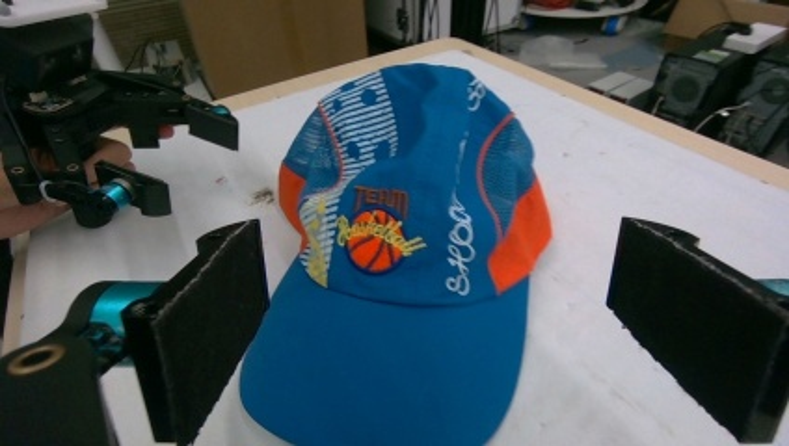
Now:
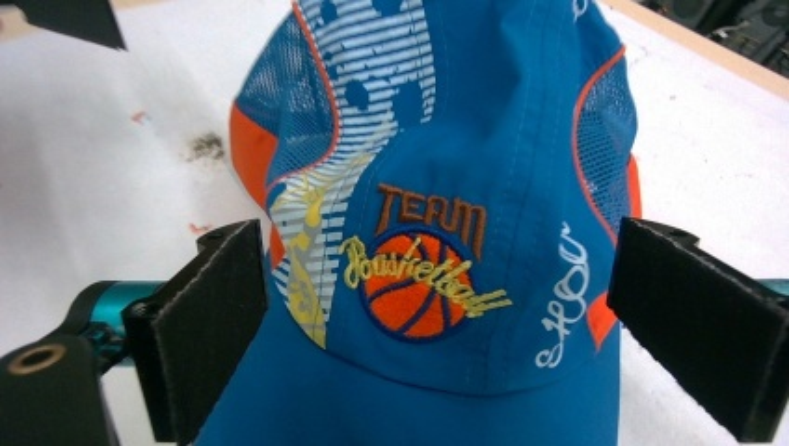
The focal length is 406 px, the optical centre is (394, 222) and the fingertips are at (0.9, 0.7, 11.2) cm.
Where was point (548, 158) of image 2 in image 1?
[440, 165]
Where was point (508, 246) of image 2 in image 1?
[420, 211]
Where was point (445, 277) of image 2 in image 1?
[389, 232]
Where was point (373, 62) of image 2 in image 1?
[362, 130]
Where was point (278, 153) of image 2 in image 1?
[305, 185]
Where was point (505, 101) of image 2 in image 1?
[417, 139]
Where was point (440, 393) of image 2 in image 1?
[391, 307]
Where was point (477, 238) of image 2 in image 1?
[404, 208]
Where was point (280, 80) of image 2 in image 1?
[309, 146]
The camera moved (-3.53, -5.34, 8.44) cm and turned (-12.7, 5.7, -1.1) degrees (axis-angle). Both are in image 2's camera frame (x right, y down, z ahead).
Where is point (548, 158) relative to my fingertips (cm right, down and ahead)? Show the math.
In image 1: (440, 165)
Lens distortion: small
Without the rotation = (440, 165) rotated by (12.7, -5.7, 1.1) degrees = (403, 70)
Shift in x = 403 - 548 = -145 px
Pixels from centre = 403 - 394 = 9 px
Depth = (focal length · move right - pixels from centre · move ahead) / shift = (406 · (-3.53) - 9 · 8.44) / (-145) = (-1433.18 - 75.96) / (-145) = -1509.14 / (-145) = 10.4 cm
Right of the camera = (x - centre x) · depth / focal length = (548 - 394) · 10.4 / 406 = 3.9 cm
Down from the camera = (y - centre y) · depth / focal length = (158 - 222) · 10.4 / 406 = -1.6 cm
From the fingertips = (right, down, depth) - fingertips = (3.9, -1.6, 10.4) - (0.9, 0.7, 11.2) = (3.0, -2.3, -0.8) cm
Between the fingers? no
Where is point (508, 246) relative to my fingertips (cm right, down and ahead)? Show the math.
In image 1: (420, 211)
Lens distortion: small
Without the rotation = (420, 211) rotated by (12.7, -5.7, 1.1) degrees = (381, 119)
Shift in x = 381 - 508 = -127 px
Pixels from centre = 381 - 394 = -13 px
Depth = (focal length · move right - pixels from centre · move ahead) / shift = (406 · (-3.53) - (-13) · 8.44) / (-127) = (-1433.18 - (-109.72)) / (-127) = -1323.46 / (-127) = 10.4 cm
Right of the camera = (x - centre x) · depth / focal length = (508 - 394) · 10.4 / 406 = 2.9 cm
Down from the camera = (y - centre y) · depth / focal length = (246 - 222) · 10.4 / 406 = 0.6 cm
From the fingertips = (right, down, depth) - fingertips = (2.9, 0.6, 10.4) - (0.9, 0.7, 11.2) = (2.0, -0.1, -0.8) cm
Between the fingers? maybe
